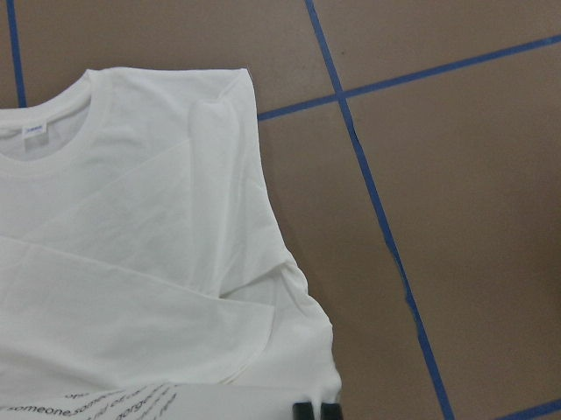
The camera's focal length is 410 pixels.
**Question:** How far into the scene is the shirt at [131, 219], counting from the camera?
**Answer:** 47.3 centimetres

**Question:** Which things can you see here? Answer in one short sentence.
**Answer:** I can see a white shirt lying on a brown tiled surface with dark lines, and a dark shape at the right edge.

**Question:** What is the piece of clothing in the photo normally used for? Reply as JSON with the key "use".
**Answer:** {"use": "wearing on the upper body"}

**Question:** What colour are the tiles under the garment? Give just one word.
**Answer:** Brown

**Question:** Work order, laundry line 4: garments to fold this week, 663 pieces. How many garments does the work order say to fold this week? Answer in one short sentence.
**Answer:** The work order says to fold 663 pieces.

**Question:** need distance the spot at pixel [545, 234] to the shirt at [131, 219]
**Answer:** 47.5 centimetres

